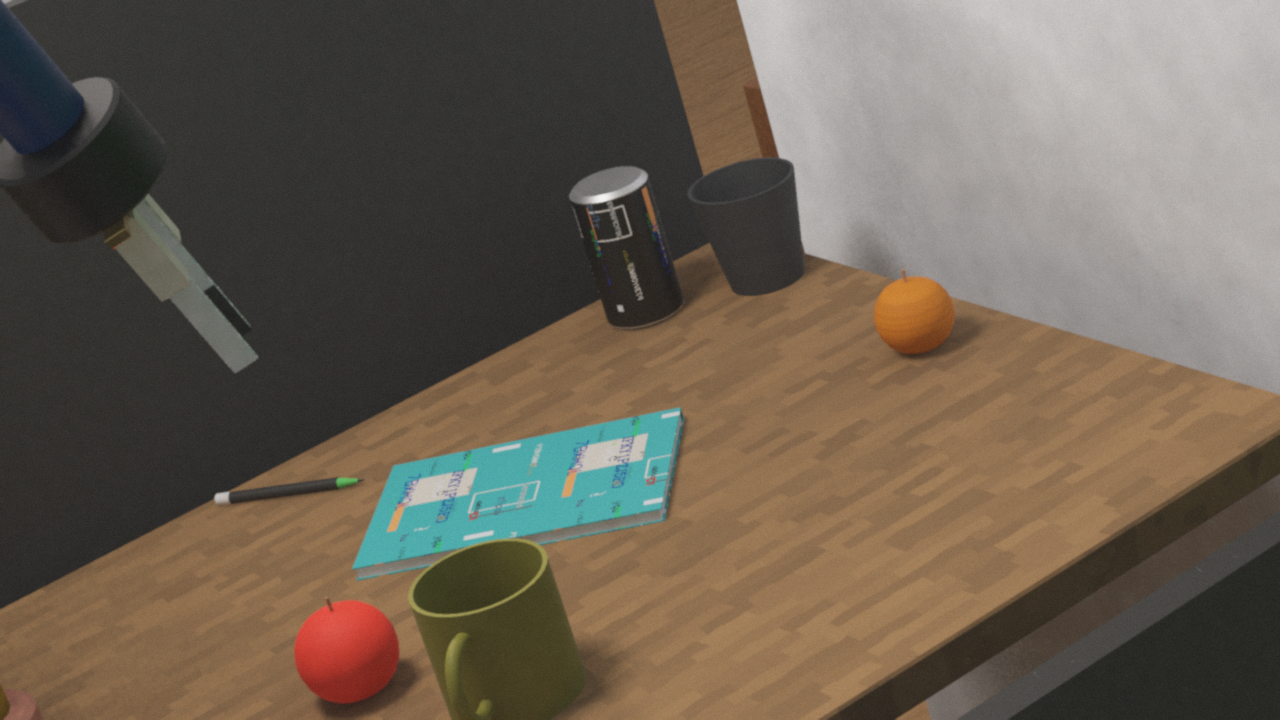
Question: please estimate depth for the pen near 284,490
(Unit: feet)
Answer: The pen near 284,490 sits 6.4 ft from the camera.

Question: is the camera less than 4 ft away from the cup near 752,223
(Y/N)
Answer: N

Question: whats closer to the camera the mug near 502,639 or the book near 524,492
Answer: Between the mug near 502,639 and the book near 524,492, the one closer to the camera is the mug.

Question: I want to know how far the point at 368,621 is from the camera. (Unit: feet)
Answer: The point at 368,621 is at a depth of 5.3 ft.

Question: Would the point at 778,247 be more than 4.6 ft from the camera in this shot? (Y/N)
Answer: Y

